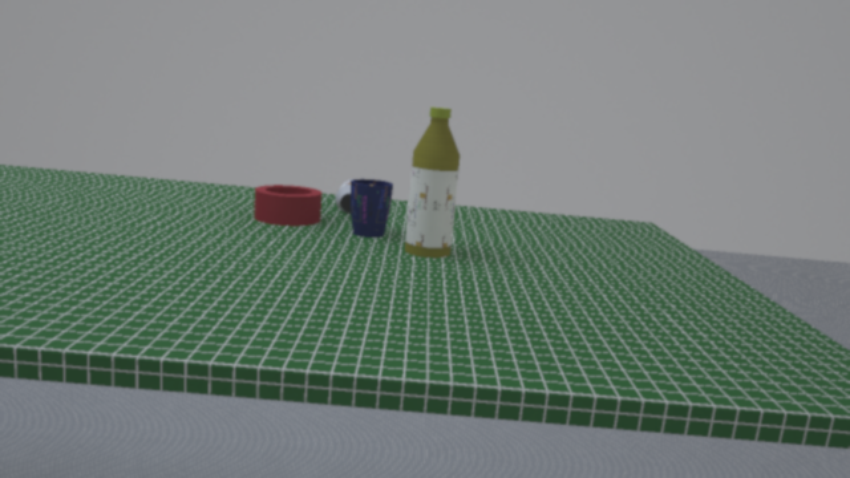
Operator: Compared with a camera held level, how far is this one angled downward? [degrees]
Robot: About 13 deg
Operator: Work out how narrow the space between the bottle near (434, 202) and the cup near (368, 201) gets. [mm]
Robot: About 58 millimetres
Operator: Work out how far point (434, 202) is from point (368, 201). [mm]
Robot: About 131 millimetres
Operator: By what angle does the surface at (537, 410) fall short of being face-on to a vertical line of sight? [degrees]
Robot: About 90 deg
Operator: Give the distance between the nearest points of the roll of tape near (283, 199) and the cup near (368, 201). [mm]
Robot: About 67 millimetres
